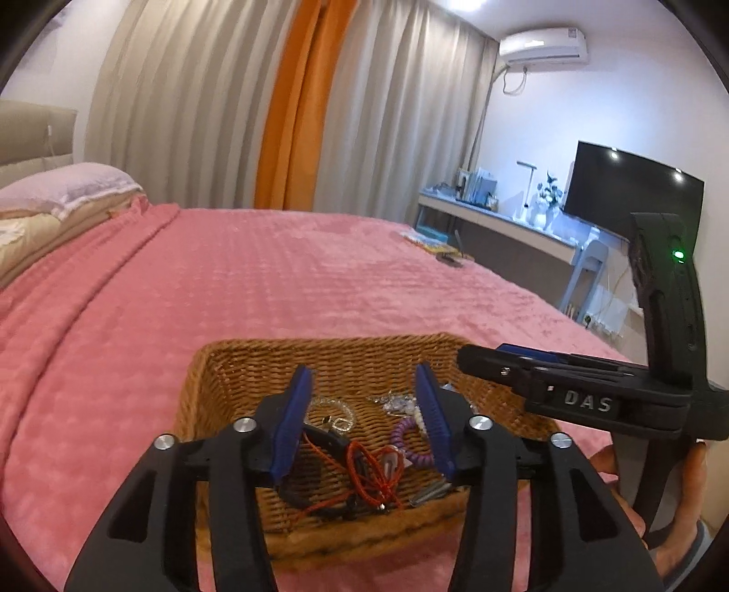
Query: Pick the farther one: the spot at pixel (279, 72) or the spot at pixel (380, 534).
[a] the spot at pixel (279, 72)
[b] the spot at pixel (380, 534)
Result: a
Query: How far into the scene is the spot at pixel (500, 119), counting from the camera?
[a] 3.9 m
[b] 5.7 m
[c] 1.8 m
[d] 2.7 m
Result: c
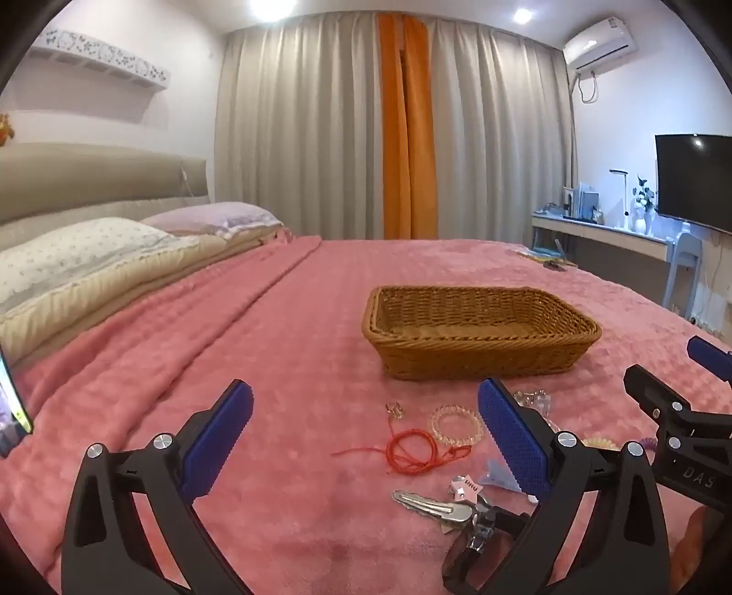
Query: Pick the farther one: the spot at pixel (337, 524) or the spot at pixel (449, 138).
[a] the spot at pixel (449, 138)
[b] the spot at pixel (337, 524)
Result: a
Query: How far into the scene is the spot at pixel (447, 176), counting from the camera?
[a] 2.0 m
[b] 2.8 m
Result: a
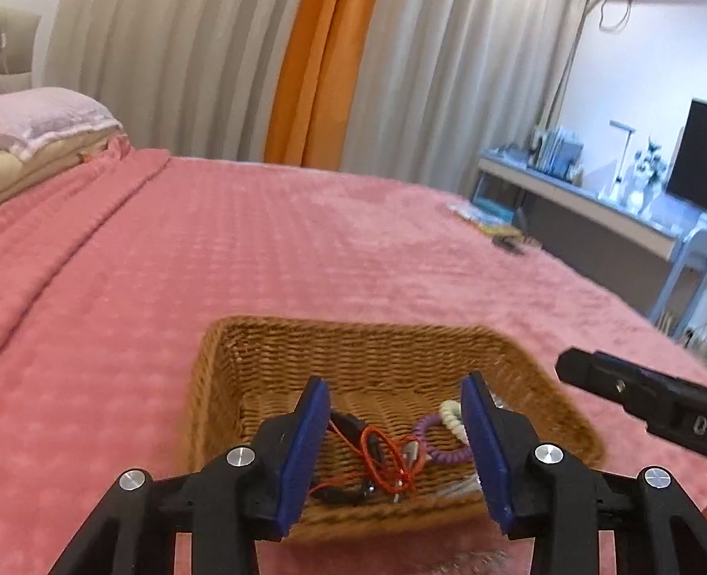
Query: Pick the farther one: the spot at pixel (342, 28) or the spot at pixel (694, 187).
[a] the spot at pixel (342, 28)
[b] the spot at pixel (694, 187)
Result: a
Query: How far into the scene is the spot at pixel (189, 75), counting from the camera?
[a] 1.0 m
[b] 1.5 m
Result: b
